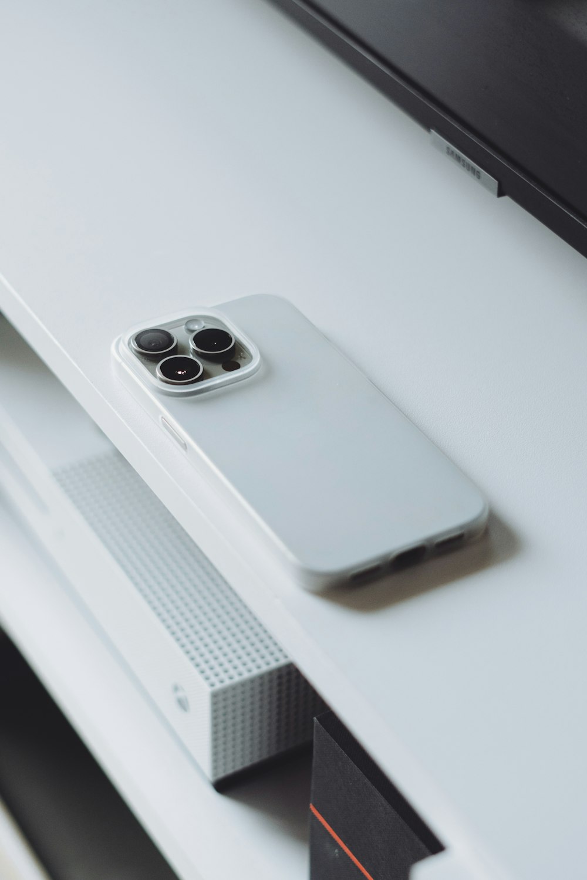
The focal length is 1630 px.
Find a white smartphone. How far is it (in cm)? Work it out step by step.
Position in the image: (300, 441)
Endpoints: (144, 322), (445, 549)
Apparent size = sqrt((445 - 144)**2 + (549 - 322)**2) = 377 px
True size ~ 12.2 cm
Depth = focal length * true size / apparent size = 1630 * 12.2 / 377 = 52.7 cm
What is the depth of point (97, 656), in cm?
65.3
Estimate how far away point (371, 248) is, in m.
0.639
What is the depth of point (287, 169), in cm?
68.0
